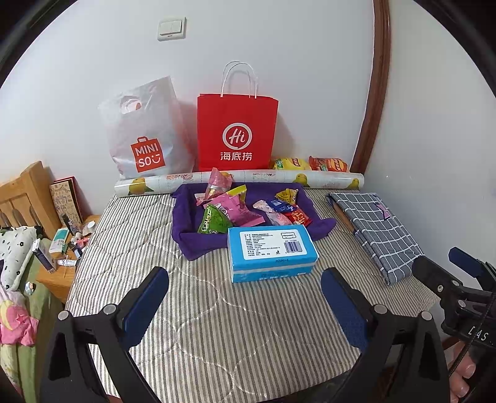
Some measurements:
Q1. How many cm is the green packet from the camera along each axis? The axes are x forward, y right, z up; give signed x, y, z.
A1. (35.8, -5.8, -1.5)

